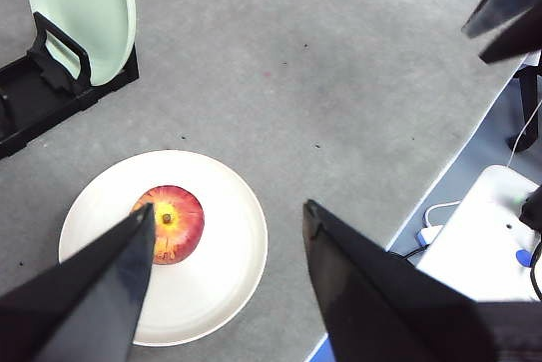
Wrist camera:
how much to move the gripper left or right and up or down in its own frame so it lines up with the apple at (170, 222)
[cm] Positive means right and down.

[-5.8, 17.1]

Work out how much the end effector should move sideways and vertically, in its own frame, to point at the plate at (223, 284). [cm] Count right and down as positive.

[-0.7, 22.6]

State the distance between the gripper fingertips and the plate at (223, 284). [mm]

331

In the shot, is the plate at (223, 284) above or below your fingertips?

Below.

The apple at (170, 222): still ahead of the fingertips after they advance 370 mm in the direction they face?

No.

